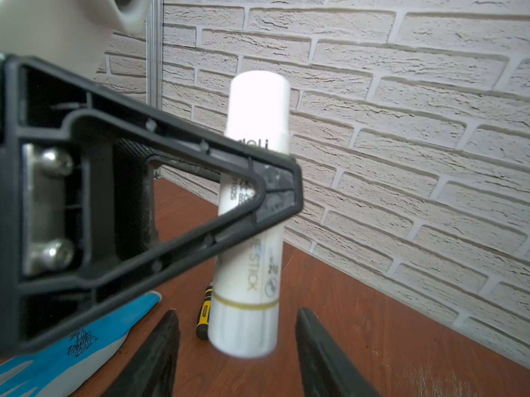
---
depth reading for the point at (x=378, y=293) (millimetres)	525
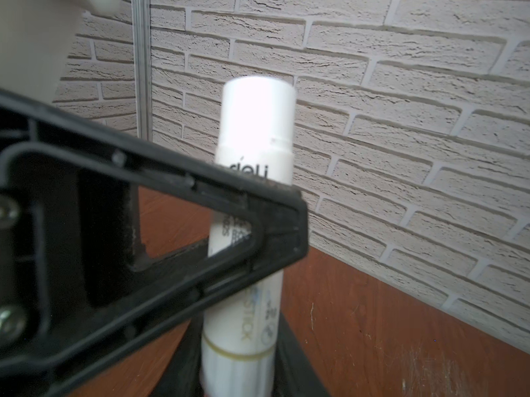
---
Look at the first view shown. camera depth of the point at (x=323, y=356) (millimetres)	72
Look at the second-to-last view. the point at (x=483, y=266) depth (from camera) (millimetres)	480
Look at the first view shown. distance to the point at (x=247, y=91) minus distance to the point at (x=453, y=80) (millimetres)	-341
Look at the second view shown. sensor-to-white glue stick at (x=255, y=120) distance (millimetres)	61
